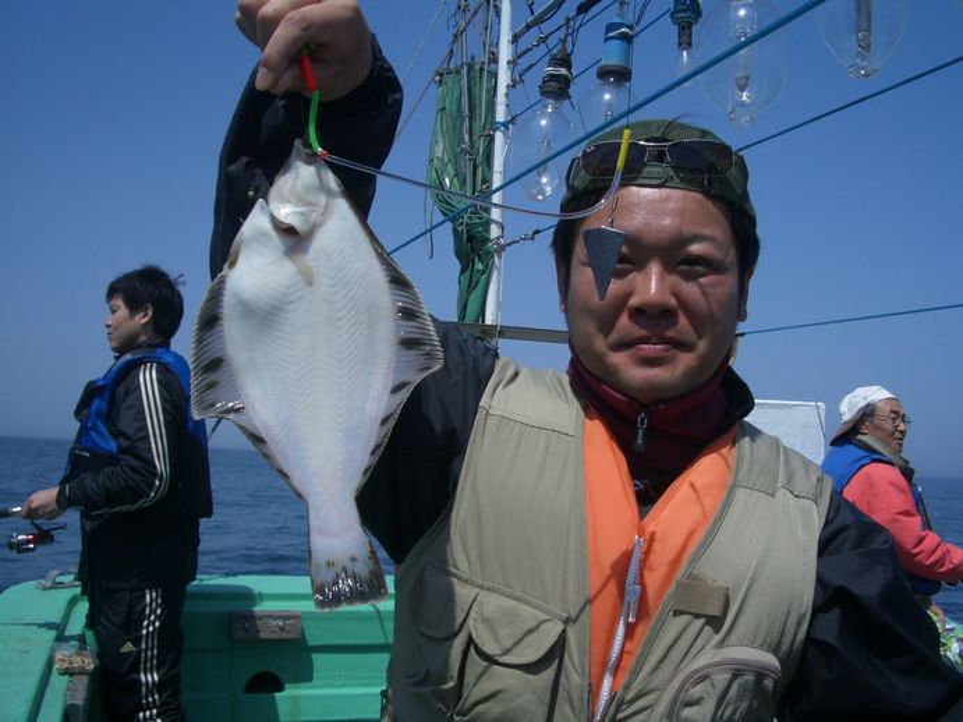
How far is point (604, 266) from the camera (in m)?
1.624
